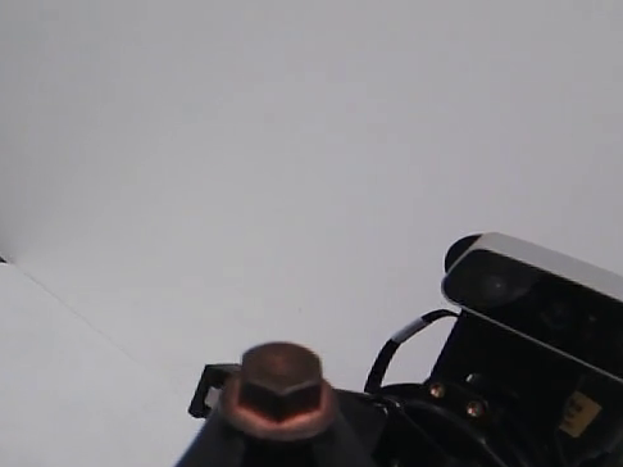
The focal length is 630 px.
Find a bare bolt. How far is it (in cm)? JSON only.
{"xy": [280, 377], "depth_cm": 9.8}
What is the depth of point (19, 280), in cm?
85.5
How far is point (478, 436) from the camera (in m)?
0.178
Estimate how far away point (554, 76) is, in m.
0.601
